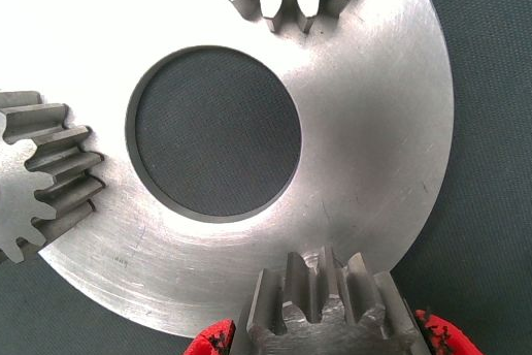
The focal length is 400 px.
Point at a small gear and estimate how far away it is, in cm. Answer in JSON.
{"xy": [23, 186], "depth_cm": 9.0}
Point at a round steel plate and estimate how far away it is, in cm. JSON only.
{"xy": [367, 82], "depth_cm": 10.8}
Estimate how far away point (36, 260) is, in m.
0.134
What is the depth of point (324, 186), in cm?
11.8
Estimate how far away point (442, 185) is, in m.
0.127
